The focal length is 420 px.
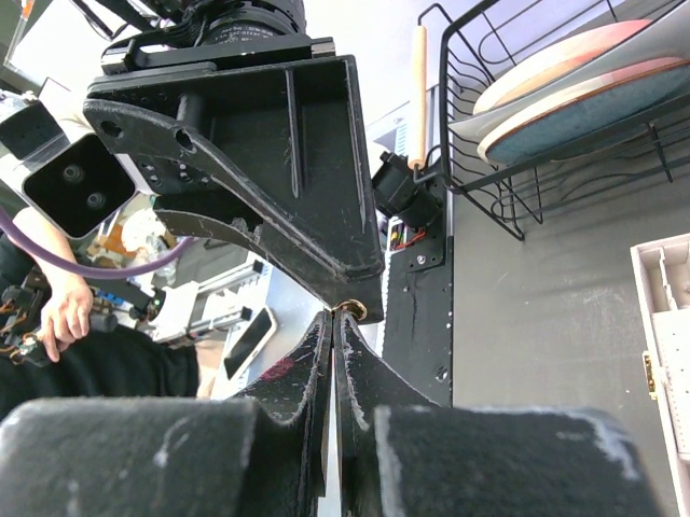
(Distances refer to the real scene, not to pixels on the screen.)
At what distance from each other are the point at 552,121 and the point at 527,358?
266 mm

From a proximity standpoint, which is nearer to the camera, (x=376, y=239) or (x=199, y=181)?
(x=376, y=239)

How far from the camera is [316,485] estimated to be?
6.3 cm

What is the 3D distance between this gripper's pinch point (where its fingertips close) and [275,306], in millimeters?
765

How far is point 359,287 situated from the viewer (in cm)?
14.9

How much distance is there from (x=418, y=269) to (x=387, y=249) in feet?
0.294

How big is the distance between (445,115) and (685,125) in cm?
25.8

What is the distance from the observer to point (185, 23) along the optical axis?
19.8 cm

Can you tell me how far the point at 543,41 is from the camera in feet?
2.140

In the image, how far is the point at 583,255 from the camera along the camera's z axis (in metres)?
0.488

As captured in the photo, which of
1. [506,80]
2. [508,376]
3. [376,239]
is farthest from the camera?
[508,376]

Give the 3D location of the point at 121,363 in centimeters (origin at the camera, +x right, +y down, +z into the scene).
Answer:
(-53.1, 24.1, 99.6)

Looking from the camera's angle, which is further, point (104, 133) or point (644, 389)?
point (644, 389)

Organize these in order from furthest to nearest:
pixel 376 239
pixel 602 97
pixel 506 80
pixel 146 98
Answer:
pixel 506 80 → pixel 602 97 → pixel 146 98 → pixel 376 239

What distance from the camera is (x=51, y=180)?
0.183 metres

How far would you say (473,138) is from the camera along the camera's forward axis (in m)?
0.447

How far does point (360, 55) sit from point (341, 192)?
0.745m

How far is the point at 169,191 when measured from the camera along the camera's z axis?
0.645 feet

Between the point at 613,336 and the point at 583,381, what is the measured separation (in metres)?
0.056

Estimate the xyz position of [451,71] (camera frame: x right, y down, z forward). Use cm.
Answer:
(18.9, -33.9, 74.6)

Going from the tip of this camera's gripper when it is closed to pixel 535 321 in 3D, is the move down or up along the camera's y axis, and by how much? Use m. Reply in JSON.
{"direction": "down", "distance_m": 0.050}

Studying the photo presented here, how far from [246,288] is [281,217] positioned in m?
0.902

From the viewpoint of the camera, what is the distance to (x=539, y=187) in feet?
1.844

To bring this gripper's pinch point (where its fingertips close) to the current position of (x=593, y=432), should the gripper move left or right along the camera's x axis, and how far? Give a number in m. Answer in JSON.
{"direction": "right", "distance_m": 0.023}

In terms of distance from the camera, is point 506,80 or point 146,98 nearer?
point 146,98

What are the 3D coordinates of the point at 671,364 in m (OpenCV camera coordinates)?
(0.253, 0.080, 0.324)

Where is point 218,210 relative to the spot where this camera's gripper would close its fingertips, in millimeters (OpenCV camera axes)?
(-53, -43, 41)
